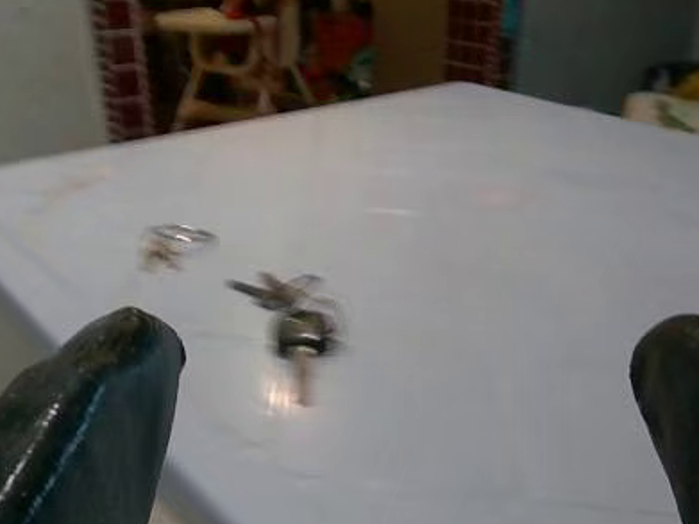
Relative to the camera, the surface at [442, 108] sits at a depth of 38.6 inches.
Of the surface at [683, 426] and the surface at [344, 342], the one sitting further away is the surface at [344, 342].
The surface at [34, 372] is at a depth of 3.1 inches.
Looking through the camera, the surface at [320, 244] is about 21.0 inches away.
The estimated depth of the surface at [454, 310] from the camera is 17.2 inches.
